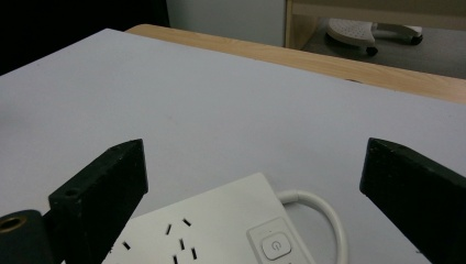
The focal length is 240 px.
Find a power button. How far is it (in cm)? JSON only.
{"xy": [274, 245], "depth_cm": 15.4}
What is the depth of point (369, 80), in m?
0.348
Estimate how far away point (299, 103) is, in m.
0.297
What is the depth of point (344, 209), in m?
0.194
